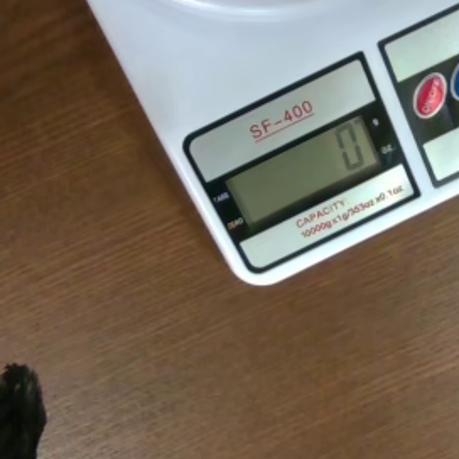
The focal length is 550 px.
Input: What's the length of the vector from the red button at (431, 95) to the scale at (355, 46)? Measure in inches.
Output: The vector from the red button at (431, 95) to the scale at (355, 46) has a length of 1.2 inches.
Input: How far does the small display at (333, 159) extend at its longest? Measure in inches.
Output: The overall length of the small display at (333, 159) works out to 2.0 inches.
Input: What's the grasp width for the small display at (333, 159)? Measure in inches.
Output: Measured across, the small display at (333, 159) comes to 0.7 inches.
